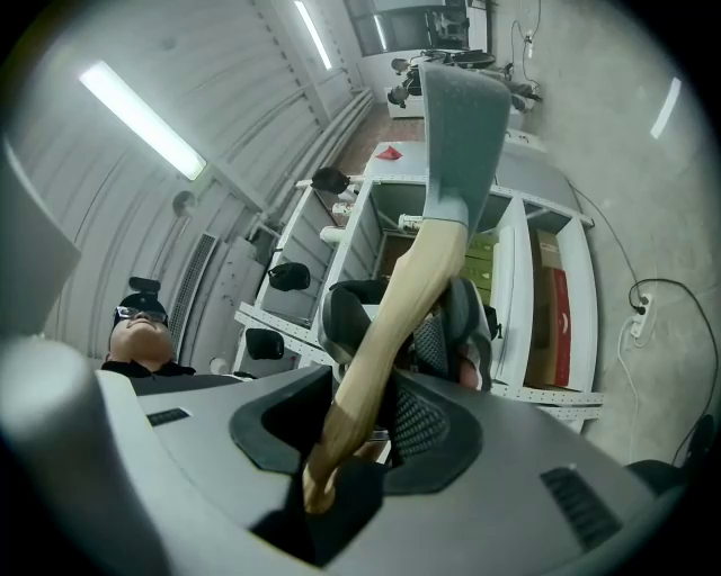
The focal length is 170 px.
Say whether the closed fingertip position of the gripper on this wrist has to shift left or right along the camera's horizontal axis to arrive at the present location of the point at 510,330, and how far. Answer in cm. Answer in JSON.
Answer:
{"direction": "right", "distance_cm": 67.4}

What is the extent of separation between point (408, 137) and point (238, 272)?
289.5 centimetres

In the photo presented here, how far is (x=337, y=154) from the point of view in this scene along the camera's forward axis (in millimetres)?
2114

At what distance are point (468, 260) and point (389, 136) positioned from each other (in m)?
2.56

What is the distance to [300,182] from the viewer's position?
113.8cm

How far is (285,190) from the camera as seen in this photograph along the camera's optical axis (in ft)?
5.34

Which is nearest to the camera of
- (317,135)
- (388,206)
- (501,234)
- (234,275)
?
(501,234)

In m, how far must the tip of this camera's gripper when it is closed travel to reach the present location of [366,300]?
0.59

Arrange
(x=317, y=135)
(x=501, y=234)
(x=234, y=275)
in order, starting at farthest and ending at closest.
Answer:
(x=317, y=135) → (x=234, y=275) → (x=501, y=234)

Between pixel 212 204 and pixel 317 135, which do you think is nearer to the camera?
pixel 212 204

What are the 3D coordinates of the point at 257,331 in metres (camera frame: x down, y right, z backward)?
(0.218, -0.510, -0.762)

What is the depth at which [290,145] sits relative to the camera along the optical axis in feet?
6.08

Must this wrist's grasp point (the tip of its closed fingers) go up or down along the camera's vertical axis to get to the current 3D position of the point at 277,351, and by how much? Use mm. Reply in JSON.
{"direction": "down", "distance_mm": 256}

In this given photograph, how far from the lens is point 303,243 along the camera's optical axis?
1.19 m

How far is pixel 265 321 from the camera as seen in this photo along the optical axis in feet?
2.80

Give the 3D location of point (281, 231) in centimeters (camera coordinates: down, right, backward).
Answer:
(-62.1, -87.0, -173.5)

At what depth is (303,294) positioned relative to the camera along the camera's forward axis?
130.3cm

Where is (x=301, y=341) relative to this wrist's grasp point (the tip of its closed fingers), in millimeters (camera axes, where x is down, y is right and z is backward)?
(200, -268, -650)

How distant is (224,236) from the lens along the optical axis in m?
1.46

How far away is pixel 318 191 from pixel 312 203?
106mm

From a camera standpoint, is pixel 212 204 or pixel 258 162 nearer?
pixel 212 204

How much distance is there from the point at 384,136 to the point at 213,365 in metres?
3.52

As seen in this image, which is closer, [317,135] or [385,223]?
[385,223]

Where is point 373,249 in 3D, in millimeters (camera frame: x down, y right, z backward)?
(-302, 105, -1323)

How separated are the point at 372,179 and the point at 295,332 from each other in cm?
97.1

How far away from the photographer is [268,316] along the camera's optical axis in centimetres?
86.0

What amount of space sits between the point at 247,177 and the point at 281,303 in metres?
1.57
